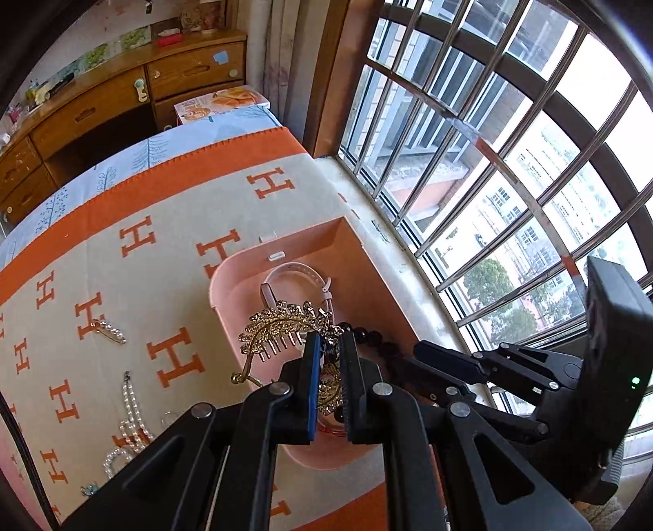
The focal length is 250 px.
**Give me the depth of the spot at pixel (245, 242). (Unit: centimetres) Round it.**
25 cm

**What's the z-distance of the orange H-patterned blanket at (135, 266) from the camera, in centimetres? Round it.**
21 cm

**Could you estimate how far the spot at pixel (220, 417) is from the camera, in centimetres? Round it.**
7 cm

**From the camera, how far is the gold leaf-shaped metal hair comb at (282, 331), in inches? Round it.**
5 in

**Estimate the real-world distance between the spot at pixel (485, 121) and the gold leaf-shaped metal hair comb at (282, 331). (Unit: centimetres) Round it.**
53 cm

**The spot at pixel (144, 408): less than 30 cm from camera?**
yep

